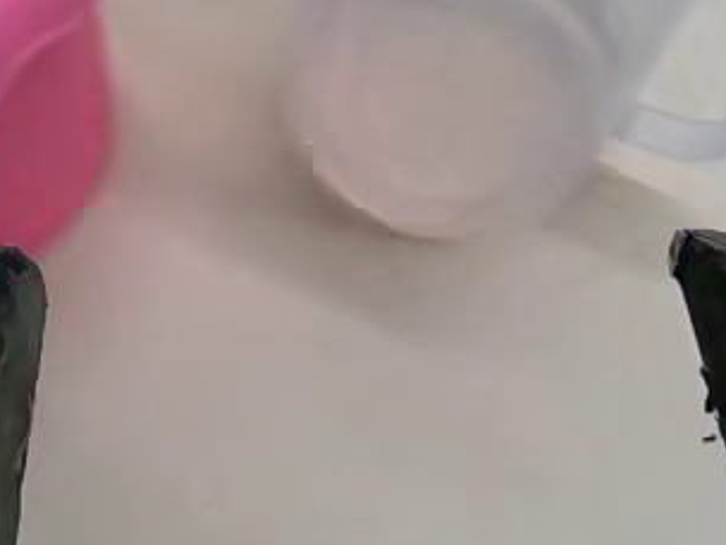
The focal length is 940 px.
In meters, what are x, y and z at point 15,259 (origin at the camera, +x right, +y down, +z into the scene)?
(-0.034, -0.001, 0.089)

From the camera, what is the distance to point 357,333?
8.80 inches

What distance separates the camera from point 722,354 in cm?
9.3

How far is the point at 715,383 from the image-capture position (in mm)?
95

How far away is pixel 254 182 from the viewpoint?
0.236m

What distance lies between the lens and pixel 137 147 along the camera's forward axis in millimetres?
238

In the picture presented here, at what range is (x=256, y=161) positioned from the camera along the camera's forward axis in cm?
23.8

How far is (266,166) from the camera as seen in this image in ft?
0.780

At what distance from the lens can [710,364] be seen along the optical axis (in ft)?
0.317

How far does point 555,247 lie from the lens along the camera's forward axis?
0.231 meters
